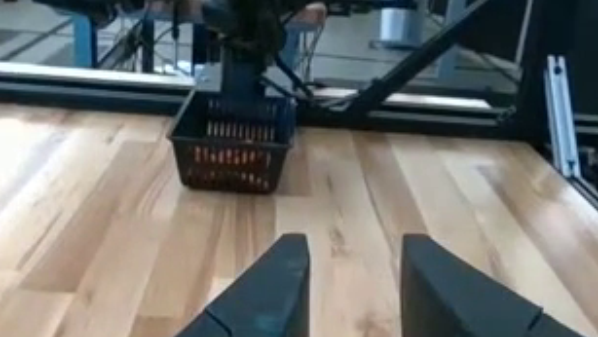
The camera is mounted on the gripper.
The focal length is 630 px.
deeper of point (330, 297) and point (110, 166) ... point (110, 166)
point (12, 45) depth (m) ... 4.220
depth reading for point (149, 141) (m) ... 0.692
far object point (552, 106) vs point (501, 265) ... point (552, 106)
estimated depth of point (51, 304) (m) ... 0.408
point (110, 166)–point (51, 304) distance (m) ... 0.229
